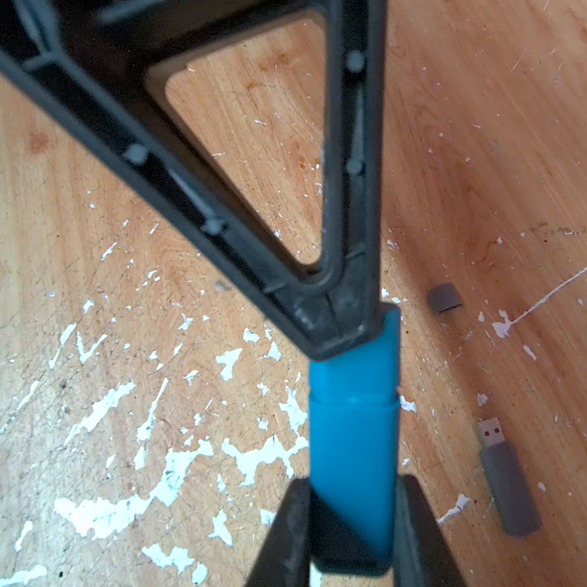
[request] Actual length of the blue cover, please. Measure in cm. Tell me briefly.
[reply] Measured along its longest side, the blue cover is about 4.7 cm.
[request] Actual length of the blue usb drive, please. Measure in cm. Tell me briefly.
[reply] Measured along its longest side, the blue usb drive is about 4.7 cm.
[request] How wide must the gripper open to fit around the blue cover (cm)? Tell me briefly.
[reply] The width across the blue cover works out to 1.9 cm.
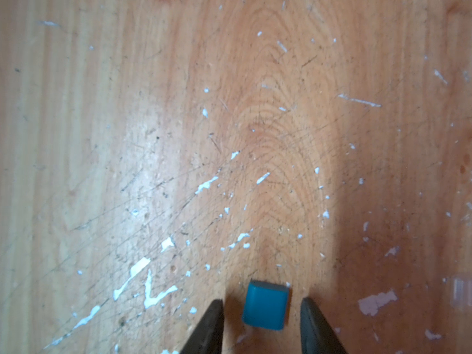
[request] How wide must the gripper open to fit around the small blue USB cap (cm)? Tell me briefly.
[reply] The width across the small blue USB cap works out to 2.0 cm.
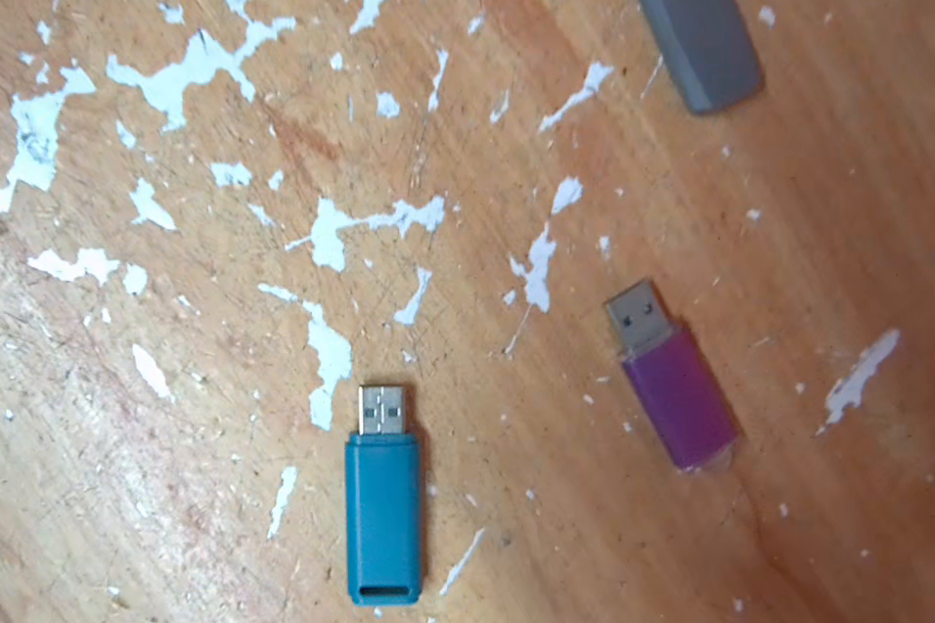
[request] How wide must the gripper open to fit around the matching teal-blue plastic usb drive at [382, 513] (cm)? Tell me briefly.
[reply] The width across the matching teal-blue plastic usb drive at [382, 513] works out to 2.0 cm.
